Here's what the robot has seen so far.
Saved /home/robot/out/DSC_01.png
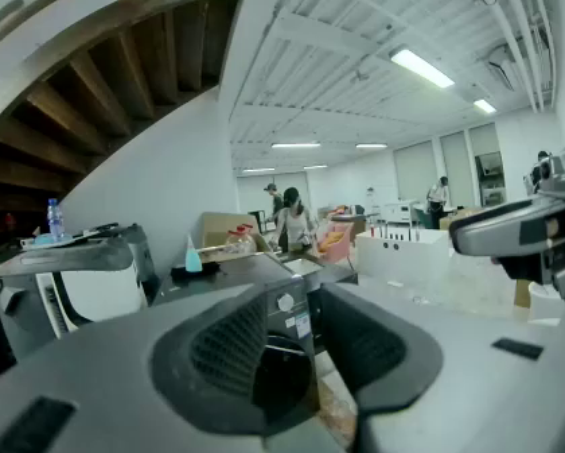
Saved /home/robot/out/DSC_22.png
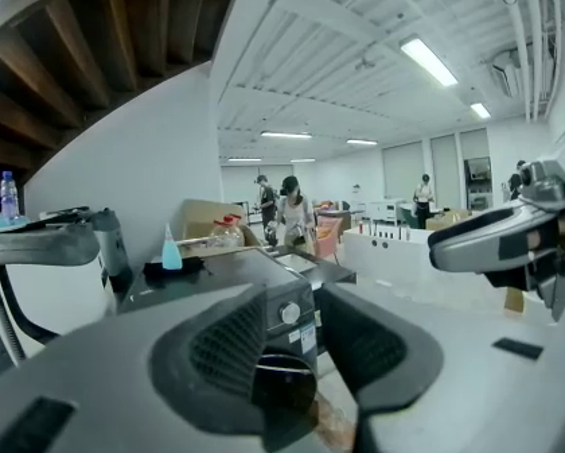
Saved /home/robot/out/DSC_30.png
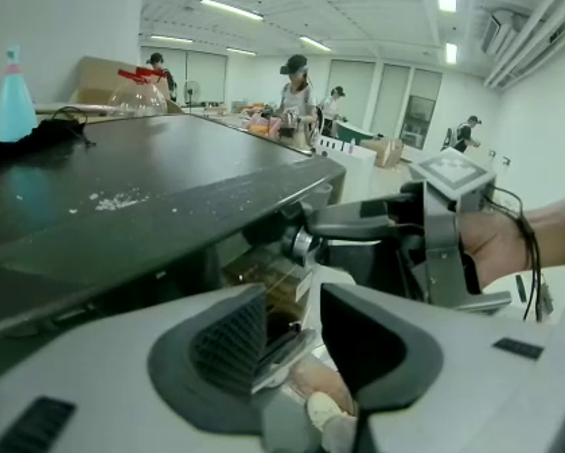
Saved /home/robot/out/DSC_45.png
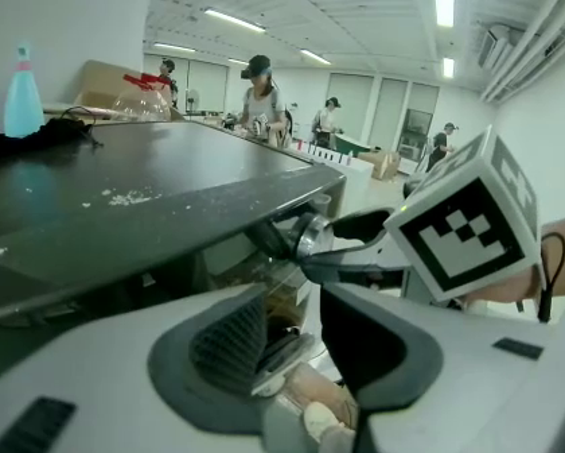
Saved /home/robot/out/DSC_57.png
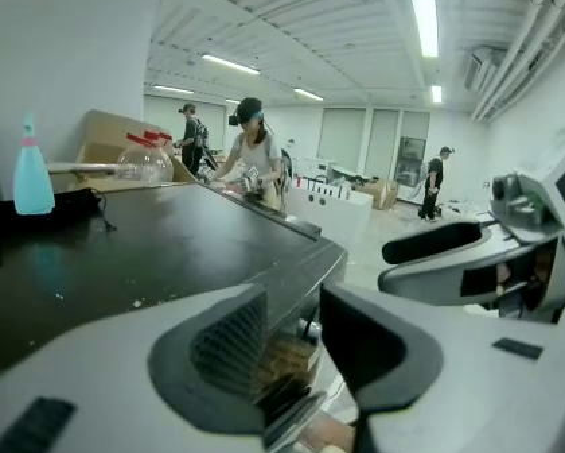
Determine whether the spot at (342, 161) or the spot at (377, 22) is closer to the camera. the spot at (377, 22)
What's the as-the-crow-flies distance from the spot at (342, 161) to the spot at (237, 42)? 3.95 meters
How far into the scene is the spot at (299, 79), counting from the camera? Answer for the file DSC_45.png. 4.99 meters
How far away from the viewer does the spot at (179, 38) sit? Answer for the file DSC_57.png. 2.27 meters
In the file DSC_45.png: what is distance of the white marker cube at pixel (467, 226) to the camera 0.08 meters
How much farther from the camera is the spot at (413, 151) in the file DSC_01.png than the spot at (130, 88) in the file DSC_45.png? 4.46 meters
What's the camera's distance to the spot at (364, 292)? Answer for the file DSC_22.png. 0.10 meters
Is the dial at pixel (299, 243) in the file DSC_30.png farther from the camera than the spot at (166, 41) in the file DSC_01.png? no
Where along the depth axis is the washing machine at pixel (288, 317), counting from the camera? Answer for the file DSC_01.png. 0.81 meters
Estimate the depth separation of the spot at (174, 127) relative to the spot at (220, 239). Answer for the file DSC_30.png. 0.23 meters
